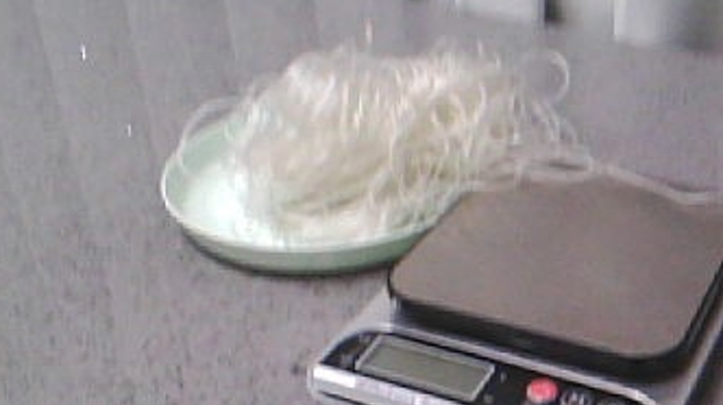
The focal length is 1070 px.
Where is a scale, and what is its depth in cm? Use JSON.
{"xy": [541, 360], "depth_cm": 44.0}
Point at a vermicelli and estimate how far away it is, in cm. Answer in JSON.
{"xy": [371, 129], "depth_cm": 54.4}
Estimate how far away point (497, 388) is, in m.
0.424
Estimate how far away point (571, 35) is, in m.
0.809
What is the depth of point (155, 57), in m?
0.796
